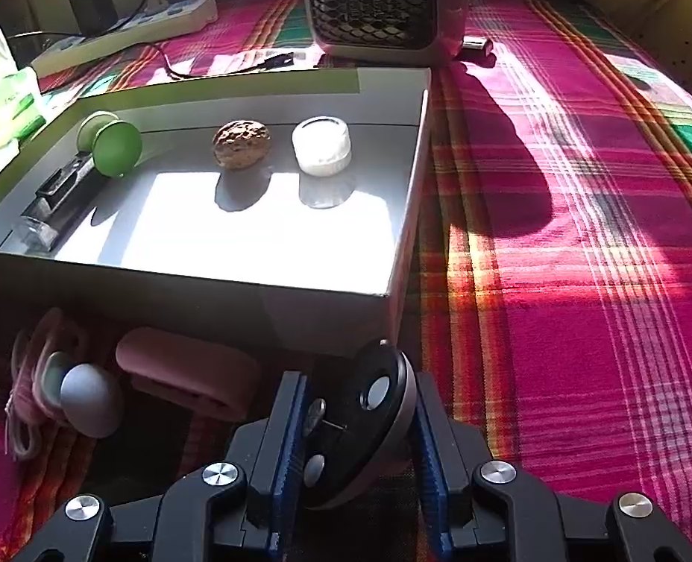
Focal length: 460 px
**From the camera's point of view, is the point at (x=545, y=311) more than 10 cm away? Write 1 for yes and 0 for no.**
1

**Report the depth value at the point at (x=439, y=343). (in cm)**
~15.3 cm

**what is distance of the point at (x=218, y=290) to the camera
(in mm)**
~137 mm

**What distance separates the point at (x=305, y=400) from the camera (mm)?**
~108 mm

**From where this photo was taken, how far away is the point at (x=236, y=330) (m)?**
~0.155 m

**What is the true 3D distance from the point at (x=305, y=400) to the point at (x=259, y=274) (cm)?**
~8.3 cm

